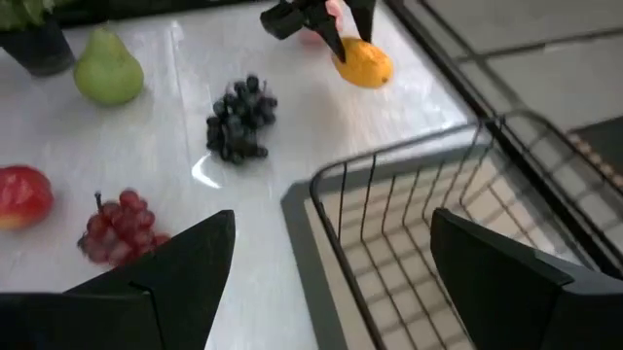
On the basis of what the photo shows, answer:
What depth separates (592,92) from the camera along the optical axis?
1630 mm

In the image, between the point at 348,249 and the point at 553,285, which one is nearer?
the point at 553,285

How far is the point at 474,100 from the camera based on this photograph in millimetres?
444

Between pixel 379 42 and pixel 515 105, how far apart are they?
4.519 feet

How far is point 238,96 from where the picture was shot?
1.323 ft

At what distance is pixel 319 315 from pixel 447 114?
0.32 metres

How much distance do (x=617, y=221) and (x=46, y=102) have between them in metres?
0.73

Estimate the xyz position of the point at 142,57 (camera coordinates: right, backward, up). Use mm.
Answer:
(-268, -504, 187)

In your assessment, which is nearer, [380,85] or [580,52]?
[380,85]

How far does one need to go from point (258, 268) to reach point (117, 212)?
0.14 meters

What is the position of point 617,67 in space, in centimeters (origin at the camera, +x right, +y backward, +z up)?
(172.3, -175.3, 59.5)

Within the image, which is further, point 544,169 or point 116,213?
point 544,169

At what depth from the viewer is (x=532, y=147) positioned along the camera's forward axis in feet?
1.29

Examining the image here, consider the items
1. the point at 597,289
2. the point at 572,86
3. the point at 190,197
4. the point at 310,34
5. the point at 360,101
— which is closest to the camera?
the point at 597,289

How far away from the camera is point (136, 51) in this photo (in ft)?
1.69

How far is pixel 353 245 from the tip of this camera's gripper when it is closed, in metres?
0.23

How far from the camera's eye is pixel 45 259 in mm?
316

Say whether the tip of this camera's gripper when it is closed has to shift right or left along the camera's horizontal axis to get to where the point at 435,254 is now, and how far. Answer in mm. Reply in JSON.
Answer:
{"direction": "right", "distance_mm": 30}

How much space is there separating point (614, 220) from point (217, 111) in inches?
18.28

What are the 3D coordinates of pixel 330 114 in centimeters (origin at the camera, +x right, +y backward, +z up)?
(2.9, -44.0, 8.3)

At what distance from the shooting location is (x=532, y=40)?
6.217ft

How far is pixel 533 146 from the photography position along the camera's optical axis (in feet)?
1.29

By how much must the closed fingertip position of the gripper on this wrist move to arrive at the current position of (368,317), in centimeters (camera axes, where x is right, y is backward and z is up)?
(2.3, -6.8, -6.2)

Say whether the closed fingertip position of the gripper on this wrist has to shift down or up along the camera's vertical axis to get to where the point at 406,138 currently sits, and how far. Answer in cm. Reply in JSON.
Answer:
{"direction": "up", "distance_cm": 6.5}

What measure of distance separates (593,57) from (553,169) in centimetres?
206.7

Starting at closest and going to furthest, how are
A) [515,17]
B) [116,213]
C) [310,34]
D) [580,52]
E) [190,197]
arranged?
[116,213] → [190,197] → [310,34] → [580,52] → [515,17]

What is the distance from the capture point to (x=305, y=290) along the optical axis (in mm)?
305
